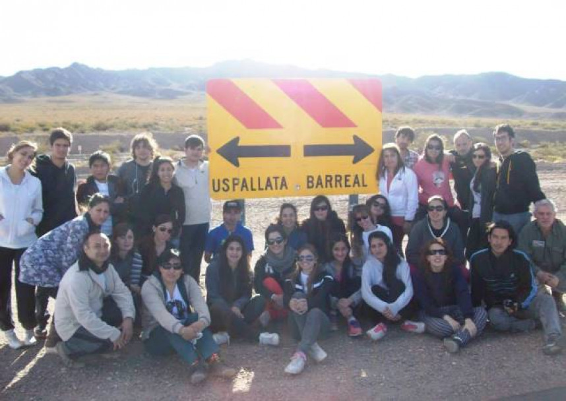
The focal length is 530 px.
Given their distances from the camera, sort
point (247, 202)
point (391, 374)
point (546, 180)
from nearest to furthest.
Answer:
1. point (391, 374)
2. point (247, 202)
3. point (546, 180)

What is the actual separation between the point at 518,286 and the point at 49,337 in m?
4.63

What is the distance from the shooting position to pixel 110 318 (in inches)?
196

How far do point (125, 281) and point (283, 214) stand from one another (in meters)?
1.86

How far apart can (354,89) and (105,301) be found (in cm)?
331

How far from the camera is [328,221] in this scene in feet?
19.7

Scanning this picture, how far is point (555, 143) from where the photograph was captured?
3422 cm

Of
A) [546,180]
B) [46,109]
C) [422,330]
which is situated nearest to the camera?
[422,330]

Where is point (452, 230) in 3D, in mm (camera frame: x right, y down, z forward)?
(1872, 332, 5828)

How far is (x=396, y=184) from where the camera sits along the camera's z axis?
5957 mm

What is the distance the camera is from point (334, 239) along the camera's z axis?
5.72 meters

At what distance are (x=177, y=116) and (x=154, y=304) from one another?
60273mm

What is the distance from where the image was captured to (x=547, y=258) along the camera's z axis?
5.73 meters

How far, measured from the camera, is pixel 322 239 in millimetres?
5930

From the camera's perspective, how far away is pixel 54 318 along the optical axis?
15.7 ft

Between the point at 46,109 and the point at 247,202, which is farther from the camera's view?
the point at 46,109

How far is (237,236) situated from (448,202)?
2.68 metres

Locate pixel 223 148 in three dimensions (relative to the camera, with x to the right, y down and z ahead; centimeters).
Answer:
(-61, -53, 536)

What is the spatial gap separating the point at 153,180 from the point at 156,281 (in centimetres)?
130

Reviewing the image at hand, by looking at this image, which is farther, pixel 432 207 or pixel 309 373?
pixel 432 207

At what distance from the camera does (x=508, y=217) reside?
6062 millimetres

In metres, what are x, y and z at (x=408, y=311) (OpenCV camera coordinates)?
(1.30, 1.16, 5.48)

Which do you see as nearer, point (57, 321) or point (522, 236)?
point (57, 321)
